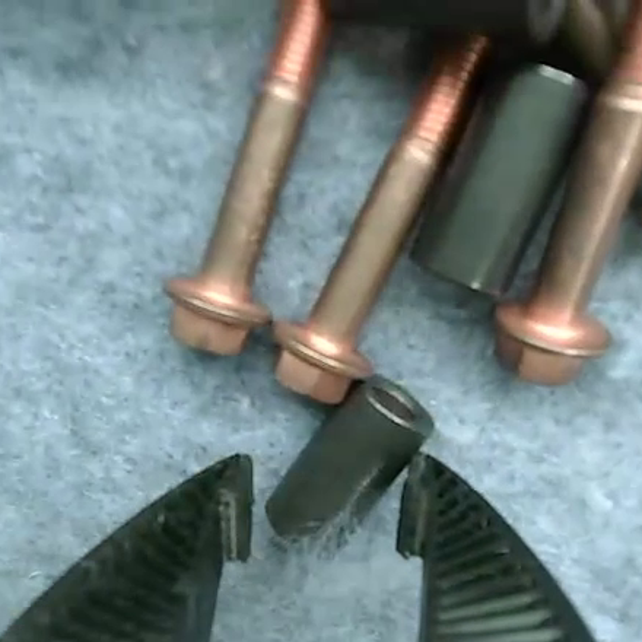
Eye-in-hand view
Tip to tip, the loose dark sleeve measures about 0.03 m.
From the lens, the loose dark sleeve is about 0.11 m away.
